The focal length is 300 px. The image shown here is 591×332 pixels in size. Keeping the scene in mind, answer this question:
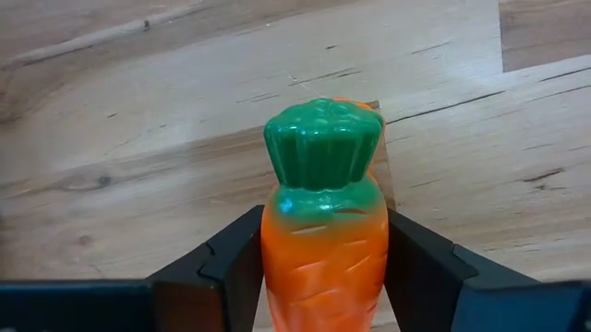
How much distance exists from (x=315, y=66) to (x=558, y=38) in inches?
3.13

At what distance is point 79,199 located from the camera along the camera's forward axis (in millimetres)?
128

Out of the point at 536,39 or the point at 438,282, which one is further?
the point at 536,39

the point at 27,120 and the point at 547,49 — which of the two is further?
the point at 27,120

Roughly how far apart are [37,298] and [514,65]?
0.432 feet

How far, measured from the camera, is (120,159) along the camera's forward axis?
0.121 meters

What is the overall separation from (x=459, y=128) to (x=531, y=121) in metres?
0.024

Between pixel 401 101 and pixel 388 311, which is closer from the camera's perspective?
pixel 401 101

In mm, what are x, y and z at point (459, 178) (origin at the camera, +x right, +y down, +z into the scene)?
(61, 4, 112)

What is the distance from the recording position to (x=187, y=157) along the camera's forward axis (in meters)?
0.119

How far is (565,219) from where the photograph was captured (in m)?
0.113

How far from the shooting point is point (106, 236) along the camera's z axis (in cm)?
13.2

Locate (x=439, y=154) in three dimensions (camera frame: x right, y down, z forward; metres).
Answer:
(0.052, -0.005, 0.110)

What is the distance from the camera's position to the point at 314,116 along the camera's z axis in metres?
0.077

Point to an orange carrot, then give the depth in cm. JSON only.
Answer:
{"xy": [323, 249], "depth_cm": 7.8}

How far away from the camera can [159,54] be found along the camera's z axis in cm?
10.9

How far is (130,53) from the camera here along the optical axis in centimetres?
10.9

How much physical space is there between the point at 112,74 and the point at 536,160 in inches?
6.32
